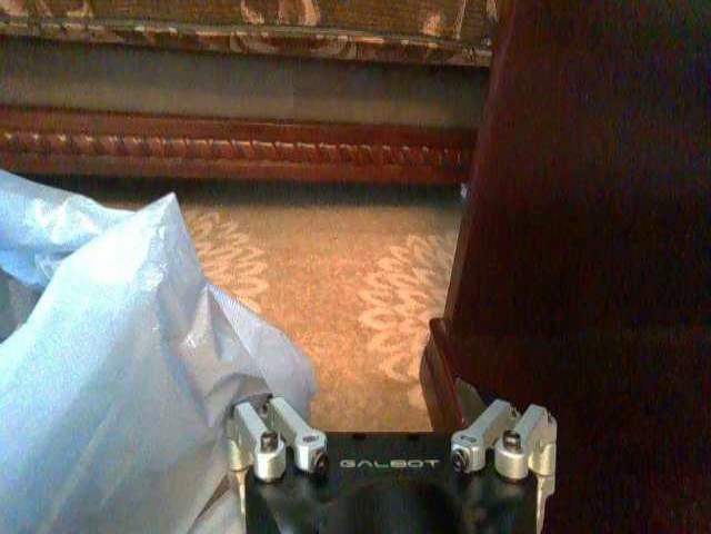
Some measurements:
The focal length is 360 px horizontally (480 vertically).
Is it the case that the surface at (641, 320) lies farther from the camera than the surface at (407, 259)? no
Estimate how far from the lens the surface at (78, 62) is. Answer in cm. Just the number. 58.3
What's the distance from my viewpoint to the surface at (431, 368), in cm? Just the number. 45.8
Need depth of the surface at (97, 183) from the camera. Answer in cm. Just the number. 77.1
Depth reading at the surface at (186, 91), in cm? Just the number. 62.3
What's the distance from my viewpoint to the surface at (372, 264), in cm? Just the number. 68.0
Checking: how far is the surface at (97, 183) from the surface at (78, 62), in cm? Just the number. 24.2
